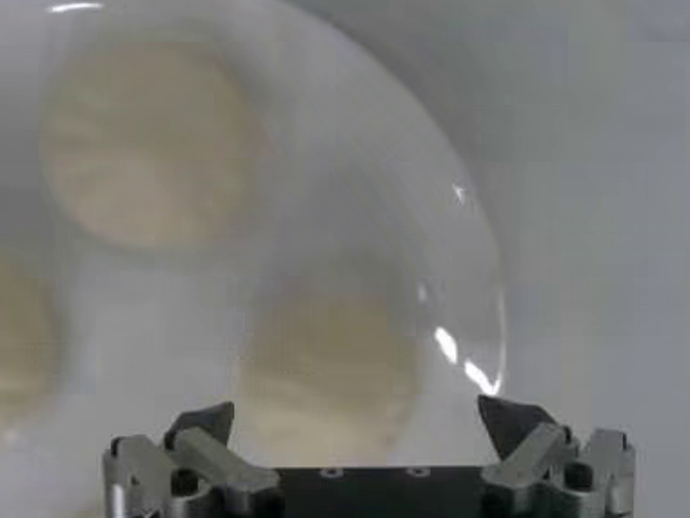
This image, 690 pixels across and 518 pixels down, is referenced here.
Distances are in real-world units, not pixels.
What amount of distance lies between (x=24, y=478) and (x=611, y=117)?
33.1 cm

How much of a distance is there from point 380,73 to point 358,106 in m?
0.016

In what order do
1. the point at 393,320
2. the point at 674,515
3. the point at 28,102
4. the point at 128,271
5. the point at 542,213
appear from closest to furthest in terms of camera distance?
1. the point at 28,102
2. the point at 128,271
3. the point at 393,320
4. the point at 542,213
5. the point at 674,515

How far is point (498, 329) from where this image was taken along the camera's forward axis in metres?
0.292

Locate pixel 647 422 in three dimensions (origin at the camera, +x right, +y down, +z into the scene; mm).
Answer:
(175, 94, 345)

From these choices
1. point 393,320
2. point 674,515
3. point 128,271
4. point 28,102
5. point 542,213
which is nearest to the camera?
point 28,102

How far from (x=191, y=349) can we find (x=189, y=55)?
121 mm

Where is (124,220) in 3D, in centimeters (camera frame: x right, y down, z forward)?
(-9.1, -1.6, 24.5)

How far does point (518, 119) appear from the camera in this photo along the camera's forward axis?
1.002 feet

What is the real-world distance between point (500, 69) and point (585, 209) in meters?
0.087

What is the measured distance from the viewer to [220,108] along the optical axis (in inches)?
9.75

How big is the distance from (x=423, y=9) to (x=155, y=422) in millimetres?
225

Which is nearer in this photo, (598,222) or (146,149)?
(146,149)

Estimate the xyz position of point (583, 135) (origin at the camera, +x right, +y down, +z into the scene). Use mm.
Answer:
(126, -65, 319)

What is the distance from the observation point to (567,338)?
1.059 ft

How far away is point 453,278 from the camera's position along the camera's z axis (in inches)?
11.06

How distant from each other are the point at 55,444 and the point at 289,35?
19.2cm

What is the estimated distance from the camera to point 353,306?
0.278 metres

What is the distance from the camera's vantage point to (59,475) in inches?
9.57

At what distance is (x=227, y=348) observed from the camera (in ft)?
0.861

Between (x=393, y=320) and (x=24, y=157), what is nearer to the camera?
(x=24, y=157)

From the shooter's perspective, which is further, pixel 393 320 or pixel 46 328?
pixel 393 320

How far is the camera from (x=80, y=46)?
8.83 inches
